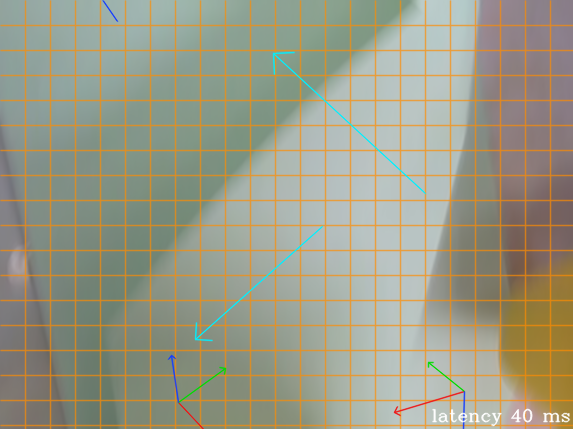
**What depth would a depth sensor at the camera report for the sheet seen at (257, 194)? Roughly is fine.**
11 centimeters

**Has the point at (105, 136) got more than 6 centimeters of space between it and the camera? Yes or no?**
Yes

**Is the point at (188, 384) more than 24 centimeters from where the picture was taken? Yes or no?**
No

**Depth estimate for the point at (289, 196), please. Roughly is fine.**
11 centimeters

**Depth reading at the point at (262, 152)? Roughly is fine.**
11 centimeters

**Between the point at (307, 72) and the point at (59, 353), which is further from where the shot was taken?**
The point at (307, 72)

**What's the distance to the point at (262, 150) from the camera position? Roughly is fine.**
11 centimeters

